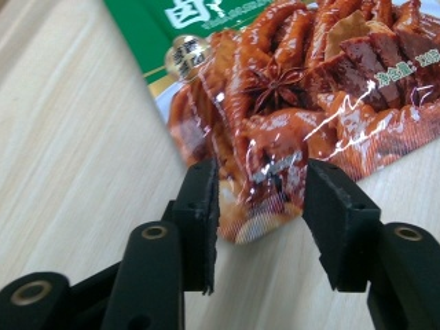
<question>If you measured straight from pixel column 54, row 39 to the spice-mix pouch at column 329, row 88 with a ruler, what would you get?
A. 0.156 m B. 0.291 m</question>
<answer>A. 0.156 m</answer>
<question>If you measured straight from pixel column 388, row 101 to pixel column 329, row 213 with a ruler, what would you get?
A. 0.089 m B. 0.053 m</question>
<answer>A. 0.089 m</answer>
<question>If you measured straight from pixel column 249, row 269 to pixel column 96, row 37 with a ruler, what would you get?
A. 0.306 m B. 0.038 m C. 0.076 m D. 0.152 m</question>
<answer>D. 0.152 m</answer>
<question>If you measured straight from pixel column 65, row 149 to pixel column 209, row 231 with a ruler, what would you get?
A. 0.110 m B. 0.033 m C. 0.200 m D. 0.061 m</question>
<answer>A. 0.110 m</answer>
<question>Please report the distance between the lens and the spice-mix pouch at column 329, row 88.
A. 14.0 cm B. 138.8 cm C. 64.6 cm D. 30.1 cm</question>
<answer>A. 14.0 cm</answer>
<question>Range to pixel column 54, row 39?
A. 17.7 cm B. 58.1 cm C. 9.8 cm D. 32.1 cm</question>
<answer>A. 17.7 cm</answer>
